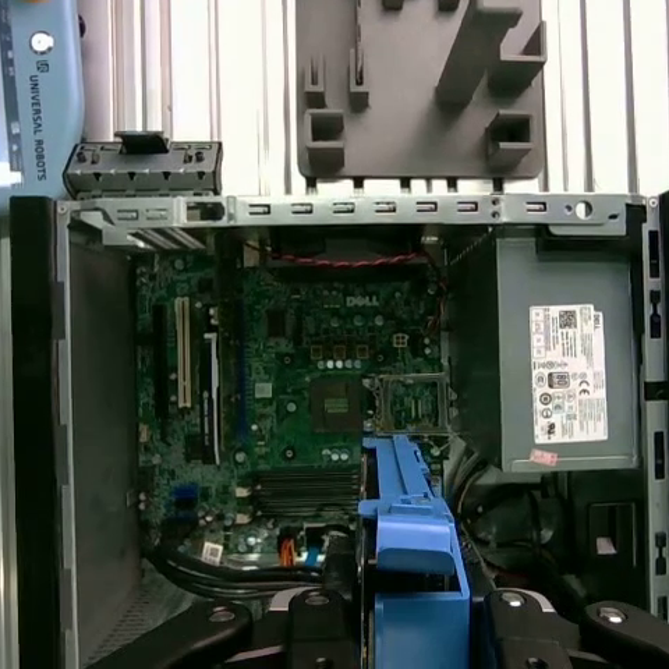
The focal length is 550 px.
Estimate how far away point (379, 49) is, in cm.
45.7
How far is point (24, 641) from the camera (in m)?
0.28
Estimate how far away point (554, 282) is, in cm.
31.1
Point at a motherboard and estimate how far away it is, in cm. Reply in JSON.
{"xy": [271, 363], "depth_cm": 44.3}
